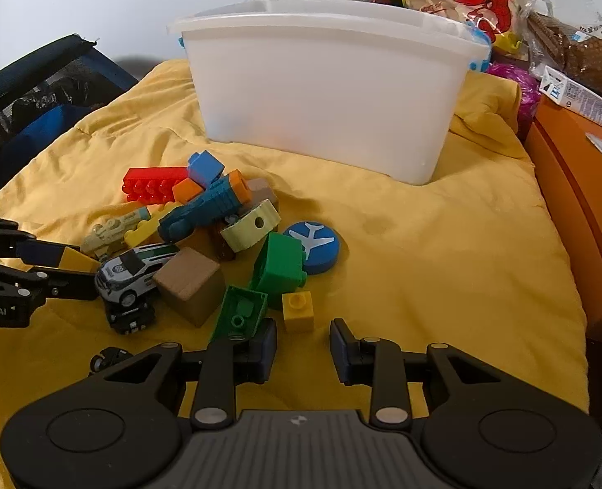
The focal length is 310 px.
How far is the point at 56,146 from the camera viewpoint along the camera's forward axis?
29.2cm

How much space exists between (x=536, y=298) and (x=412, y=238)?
102 mm

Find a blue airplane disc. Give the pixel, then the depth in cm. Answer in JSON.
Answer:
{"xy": [315, 246], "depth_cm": 19.6}

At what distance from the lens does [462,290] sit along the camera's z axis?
17.4cm

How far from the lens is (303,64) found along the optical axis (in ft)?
0.69

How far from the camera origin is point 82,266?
0.17 m

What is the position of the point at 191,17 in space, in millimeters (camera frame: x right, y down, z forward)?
(-107, -222, 225)

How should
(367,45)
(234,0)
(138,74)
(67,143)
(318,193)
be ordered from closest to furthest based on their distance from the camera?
(367,45)
(318,193)
(67,143)
(234,0)
(138,74)

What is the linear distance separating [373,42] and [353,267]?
155 millimetres

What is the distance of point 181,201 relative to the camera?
0.20 m

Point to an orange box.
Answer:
[587,207]

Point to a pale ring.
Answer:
[251,225]

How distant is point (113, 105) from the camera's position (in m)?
0.34

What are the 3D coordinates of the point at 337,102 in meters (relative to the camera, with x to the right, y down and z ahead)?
(0.029, -0.114, 0.227)

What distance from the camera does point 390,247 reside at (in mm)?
201

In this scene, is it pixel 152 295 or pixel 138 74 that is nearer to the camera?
pixel 152 295

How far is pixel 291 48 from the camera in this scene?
200 mm

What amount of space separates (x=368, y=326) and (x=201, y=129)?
283 mm

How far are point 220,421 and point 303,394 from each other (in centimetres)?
9.5

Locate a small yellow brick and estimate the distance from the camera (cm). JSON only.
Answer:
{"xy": [298, 311], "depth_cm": 15.4}

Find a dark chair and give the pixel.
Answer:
[38, 99]

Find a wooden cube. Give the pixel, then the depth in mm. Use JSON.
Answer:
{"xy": [191, 286], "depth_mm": 155}

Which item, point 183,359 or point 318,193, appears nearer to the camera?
point 183,359
